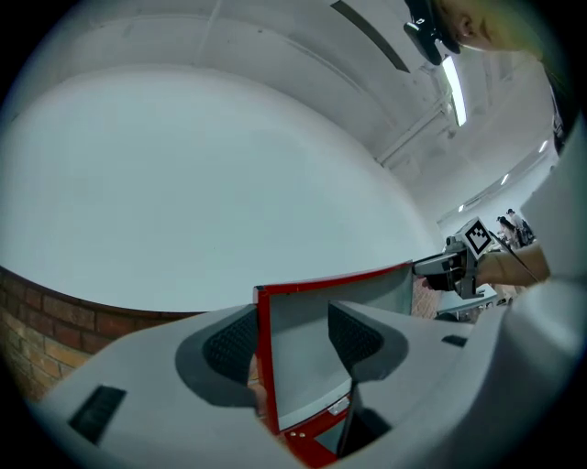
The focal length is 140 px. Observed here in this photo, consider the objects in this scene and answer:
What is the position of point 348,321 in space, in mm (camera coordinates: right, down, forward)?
(32, 49, 68)

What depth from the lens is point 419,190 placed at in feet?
7.280

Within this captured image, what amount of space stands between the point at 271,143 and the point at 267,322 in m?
0.541

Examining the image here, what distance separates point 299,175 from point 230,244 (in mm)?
324

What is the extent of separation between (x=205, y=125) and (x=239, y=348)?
55.0 centimetres

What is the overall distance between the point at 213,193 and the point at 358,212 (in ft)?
1.724

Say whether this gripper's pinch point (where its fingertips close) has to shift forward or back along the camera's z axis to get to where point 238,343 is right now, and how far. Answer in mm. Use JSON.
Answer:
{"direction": "back", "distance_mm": 47}

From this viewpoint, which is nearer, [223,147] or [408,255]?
[223,147]

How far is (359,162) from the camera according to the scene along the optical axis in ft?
3.112

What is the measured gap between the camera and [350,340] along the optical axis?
6.5 centimetres

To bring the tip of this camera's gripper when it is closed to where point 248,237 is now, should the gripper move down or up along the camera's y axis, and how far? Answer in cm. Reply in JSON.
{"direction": "up", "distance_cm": 4.7}

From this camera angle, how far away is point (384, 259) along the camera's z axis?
1.693 feet

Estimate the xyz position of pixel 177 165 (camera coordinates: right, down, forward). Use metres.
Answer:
(-0.262, -0.157, 0.238)

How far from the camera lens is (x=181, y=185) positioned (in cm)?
22.9

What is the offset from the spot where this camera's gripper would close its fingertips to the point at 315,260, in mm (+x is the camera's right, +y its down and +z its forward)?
(42, 8, 210)

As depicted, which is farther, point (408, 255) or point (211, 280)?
point (408, 255)

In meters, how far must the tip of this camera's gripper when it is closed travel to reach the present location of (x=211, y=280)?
0.166

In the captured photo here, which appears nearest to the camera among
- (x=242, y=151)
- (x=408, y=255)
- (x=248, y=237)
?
(x=248, y=237)

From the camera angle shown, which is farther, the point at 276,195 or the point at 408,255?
the point at 408,255

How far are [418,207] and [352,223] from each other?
2.964 m

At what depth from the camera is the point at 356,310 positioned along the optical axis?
0.228ft

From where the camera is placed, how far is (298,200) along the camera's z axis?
0.383 m

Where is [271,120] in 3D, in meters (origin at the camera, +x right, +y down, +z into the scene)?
(-0.107, -0.541, 0.540)

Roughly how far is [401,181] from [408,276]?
2.855 metres

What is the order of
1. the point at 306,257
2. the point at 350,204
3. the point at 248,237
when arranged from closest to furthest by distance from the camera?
1. the point at 248,237
2. the point at 306,257
3. the point at 350,204

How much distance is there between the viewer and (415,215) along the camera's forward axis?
1.469 meters

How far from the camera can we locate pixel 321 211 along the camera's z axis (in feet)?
1.364
